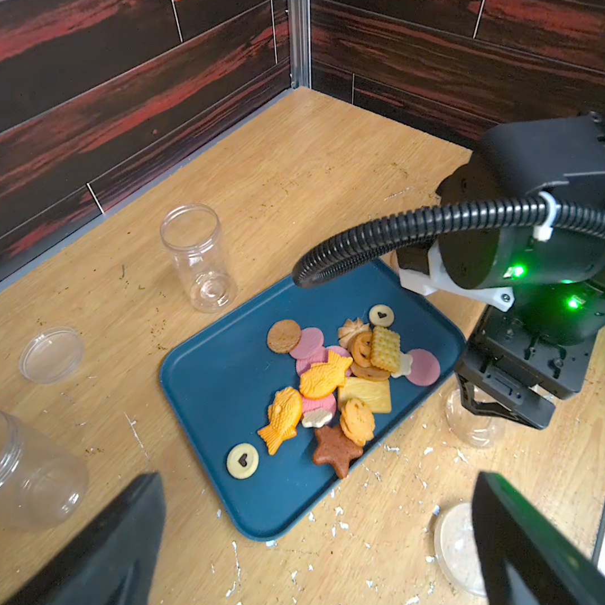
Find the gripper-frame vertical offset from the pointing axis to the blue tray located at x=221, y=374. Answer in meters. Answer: It's 0.195 meters down.
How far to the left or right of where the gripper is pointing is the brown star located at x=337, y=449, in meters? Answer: Something like 0.025 meters right.
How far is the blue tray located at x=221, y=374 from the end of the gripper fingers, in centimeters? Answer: Roughly 35.1 centimeters.
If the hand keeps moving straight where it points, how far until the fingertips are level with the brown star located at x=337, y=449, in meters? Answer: 0.191 meters forward.
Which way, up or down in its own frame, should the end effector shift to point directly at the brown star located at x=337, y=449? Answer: Move the gripper down.
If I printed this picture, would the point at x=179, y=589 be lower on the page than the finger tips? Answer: Yes.
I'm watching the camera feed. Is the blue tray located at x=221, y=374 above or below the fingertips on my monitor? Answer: In the 2D image, the blue tray located at x=221, y=374 is above the fingertips.
